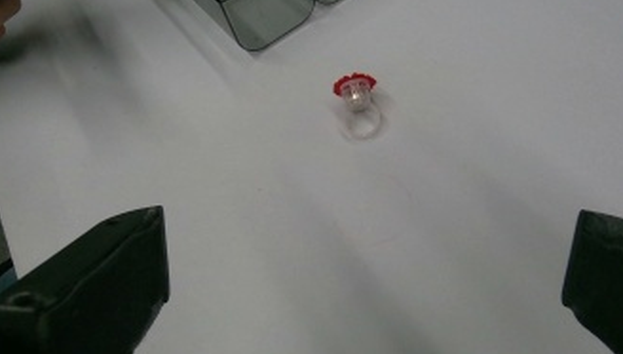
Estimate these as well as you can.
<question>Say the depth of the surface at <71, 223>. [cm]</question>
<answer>About 23.4 centimeters from the camera.</answer>
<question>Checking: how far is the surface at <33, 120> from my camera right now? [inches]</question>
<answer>Around 11.3 inches.</answer>
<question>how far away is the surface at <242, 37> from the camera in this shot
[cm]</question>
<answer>I'd estimate 25.8 centimeters.</answer>
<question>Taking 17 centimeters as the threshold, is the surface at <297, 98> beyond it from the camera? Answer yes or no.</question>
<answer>yes</answer>
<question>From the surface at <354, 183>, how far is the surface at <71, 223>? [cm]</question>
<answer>It's about 16.1 centimeters.</answer>
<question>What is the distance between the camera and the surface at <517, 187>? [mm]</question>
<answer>Roughly 186 millimeters.</answer>
